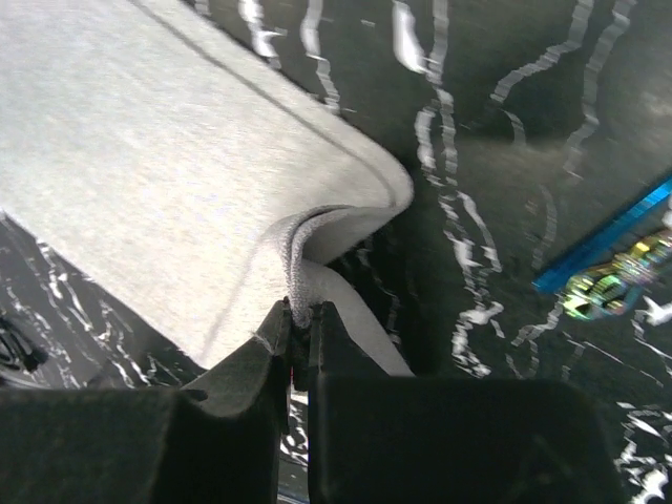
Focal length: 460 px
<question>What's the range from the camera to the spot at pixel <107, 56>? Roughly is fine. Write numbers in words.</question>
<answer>two hundred fifty millimetres</answer>
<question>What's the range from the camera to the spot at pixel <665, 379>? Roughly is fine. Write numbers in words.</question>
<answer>two hundred sixteen millimetres</answer>
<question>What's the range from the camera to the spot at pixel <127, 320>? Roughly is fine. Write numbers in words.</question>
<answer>four hundred nineteen millimetres</answer>
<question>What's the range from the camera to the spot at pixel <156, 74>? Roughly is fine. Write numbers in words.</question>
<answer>two hundred forty-three millimetres</answer>
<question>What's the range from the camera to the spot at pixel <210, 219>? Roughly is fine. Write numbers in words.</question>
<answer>two hundred eighty-seven millimetres</answer>
